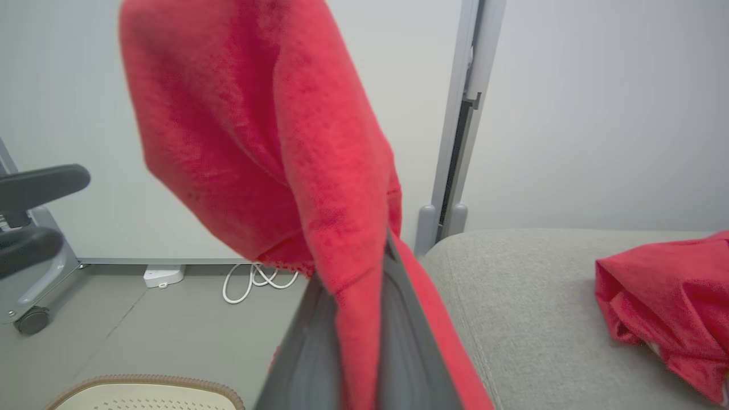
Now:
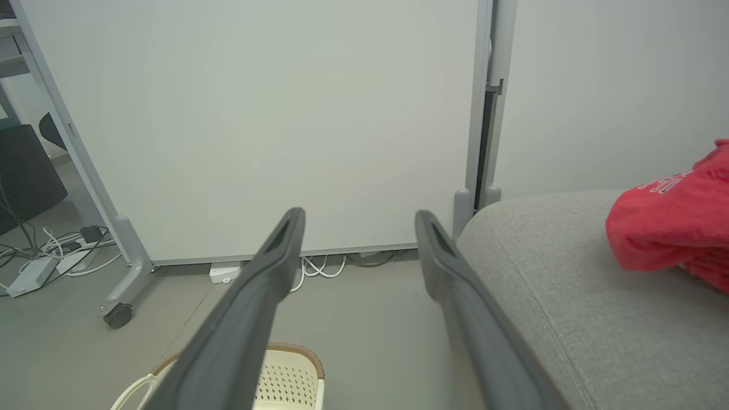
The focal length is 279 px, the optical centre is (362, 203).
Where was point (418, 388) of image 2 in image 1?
out of view
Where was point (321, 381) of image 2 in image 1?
out of view
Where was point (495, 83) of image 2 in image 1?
[472, 96]
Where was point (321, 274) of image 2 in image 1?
[270, 284]
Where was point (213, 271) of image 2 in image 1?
[148, 273]
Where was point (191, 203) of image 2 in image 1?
[121, 197]
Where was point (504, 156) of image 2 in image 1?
[475, 174]
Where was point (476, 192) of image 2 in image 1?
[442, 210]
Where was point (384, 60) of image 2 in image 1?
[351, 56]
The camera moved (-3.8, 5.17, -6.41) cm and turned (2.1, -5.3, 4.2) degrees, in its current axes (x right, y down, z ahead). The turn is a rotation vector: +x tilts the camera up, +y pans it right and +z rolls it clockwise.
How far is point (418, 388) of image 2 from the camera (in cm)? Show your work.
Same point in image 1: out of view, so can't triangulate
Depth ~ 52.4 cm
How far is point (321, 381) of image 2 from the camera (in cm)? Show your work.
Same point in image 1: out of view, so can't triangulate
Depth ~ 39.5 cm
